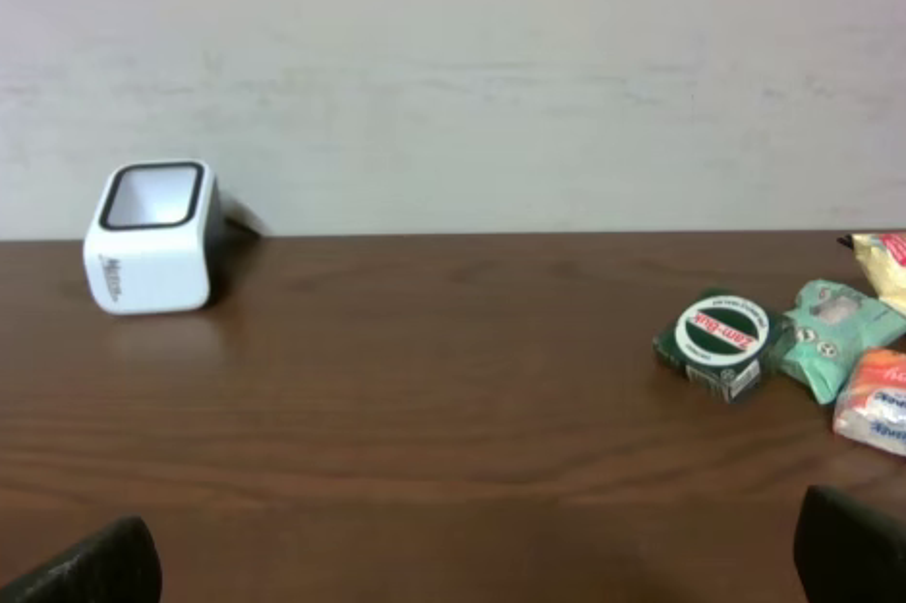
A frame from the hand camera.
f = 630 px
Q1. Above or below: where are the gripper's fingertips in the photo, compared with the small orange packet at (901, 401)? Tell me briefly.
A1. In the photo, the gripper's fingertips are below the small orange packet at (901, 401).

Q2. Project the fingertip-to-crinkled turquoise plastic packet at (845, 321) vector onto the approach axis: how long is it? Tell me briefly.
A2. 30.6 cm ahead.

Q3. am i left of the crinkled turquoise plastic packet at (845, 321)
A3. Yes.

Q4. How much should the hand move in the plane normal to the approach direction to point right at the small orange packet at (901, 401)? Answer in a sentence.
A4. Go 24.0 cm to the right and 10.5 cm down.

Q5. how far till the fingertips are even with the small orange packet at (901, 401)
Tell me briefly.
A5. About 22.4 cm, forward only.

